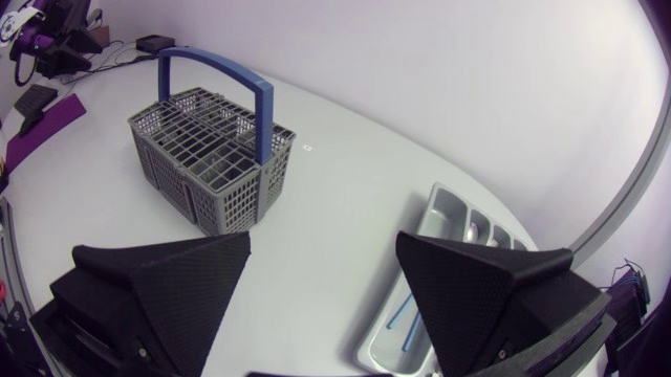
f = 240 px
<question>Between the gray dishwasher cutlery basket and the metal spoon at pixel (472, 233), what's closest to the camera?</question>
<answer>The gray dishwasher cutlery basket</answer>
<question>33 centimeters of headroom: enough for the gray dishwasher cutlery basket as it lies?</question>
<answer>Yes</answer>
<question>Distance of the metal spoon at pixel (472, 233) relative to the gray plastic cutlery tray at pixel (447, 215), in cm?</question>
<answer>6.8 centimeters</answer>
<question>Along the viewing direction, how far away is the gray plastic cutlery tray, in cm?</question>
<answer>44.4 centimeters</answer>
